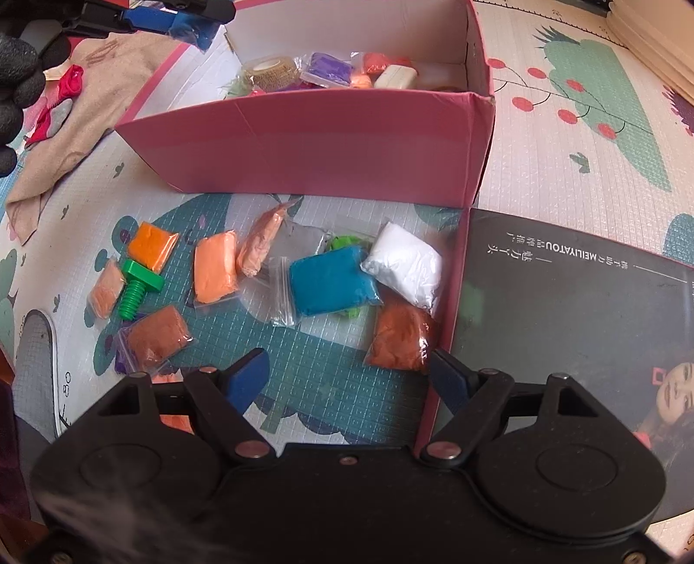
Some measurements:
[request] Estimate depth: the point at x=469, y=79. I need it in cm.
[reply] 26.5 cm
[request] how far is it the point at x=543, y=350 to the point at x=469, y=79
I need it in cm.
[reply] 26.6 cm
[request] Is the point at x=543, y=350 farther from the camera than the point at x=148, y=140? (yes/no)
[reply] No
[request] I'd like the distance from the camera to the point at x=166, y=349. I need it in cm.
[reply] 22.3 cm
